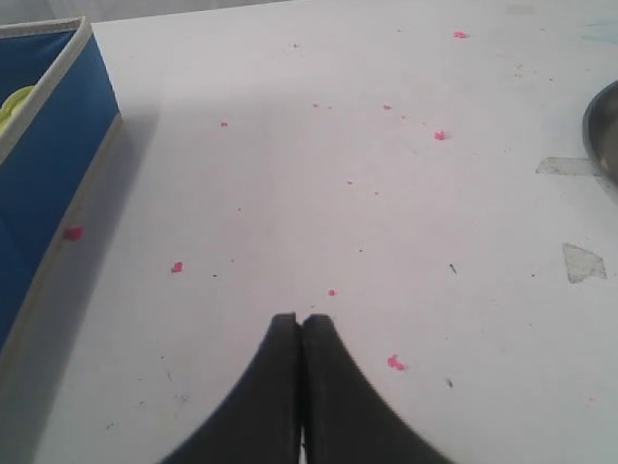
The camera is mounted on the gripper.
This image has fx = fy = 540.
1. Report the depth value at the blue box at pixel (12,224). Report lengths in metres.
0.295
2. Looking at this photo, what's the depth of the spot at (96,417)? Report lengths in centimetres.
25.7
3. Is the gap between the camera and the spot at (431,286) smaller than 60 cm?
Yes
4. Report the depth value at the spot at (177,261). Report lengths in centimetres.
32.9
